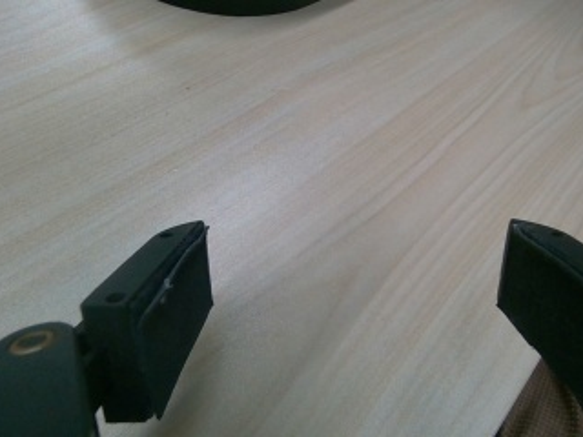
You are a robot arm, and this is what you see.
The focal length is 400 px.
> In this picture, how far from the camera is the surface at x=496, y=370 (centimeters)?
roughly 13.5 centimeters
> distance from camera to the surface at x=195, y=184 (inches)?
roughly 5.6 inches
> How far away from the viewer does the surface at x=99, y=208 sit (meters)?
roughly 0.133 meters
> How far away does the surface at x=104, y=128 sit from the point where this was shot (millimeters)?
roughly 145 millimeters
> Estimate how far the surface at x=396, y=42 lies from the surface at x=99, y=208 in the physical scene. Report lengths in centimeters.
roughly 15.8 centimeters
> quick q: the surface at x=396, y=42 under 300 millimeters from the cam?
yes
